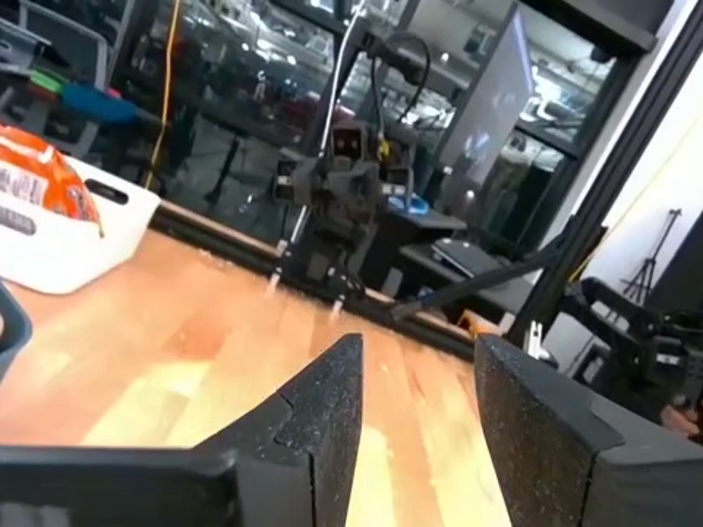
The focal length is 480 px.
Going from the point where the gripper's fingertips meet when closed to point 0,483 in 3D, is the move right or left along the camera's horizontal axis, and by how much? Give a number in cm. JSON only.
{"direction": "left", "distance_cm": 4.2}

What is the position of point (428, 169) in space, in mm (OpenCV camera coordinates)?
(178, -217, 1084)

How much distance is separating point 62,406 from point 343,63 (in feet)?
3.550

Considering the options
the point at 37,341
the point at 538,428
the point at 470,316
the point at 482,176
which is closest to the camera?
the point at 538,428

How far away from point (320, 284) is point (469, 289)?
0.818 ft

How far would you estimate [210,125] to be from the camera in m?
3.424

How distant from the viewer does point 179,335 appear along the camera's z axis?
0.495m

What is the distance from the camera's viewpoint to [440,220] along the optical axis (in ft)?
4.356

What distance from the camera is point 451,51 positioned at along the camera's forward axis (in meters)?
3.383

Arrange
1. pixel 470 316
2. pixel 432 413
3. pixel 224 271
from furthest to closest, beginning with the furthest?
pixel 470 316 → pixel 224 271 → pixel 432 413

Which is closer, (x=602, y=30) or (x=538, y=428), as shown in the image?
(x=538, y=428)

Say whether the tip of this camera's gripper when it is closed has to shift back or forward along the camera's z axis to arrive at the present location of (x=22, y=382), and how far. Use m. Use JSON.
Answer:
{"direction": "forward", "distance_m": 0.238}

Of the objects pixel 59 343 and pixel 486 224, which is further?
pixel 486 224

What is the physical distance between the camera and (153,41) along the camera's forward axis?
10.487 ft

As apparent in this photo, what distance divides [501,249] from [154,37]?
288.2 cm

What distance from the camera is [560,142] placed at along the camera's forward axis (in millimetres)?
3518

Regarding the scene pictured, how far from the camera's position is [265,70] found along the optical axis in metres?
3.378

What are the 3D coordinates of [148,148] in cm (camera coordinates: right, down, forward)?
(-96.5, -54.8, 230.7)

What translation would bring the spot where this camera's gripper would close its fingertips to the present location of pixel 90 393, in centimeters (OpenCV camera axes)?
(-21.3, 7.8, 25.6)

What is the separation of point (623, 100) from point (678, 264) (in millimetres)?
1299

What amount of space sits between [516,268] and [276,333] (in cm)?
42.0

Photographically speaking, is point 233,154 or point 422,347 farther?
point 233,154

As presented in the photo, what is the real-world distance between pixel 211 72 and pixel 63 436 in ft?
11.286

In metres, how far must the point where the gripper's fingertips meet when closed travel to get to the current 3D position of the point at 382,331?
0.662

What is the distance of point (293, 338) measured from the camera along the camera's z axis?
1.975 feet

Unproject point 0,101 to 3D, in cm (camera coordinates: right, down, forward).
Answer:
(-181.3, -83.8, 252.7)

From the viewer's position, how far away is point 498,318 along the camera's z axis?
1.015 m
